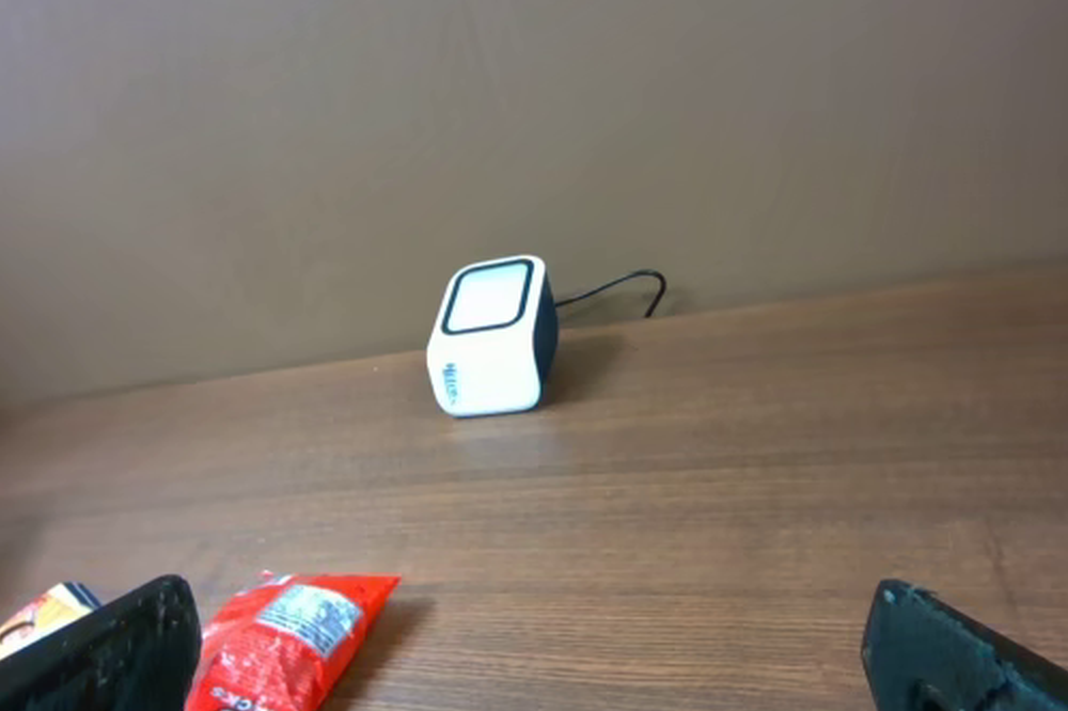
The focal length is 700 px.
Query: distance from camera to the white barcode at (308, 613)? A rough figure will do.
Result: 34cm
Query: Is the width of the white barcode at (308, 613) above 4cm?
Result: Nope
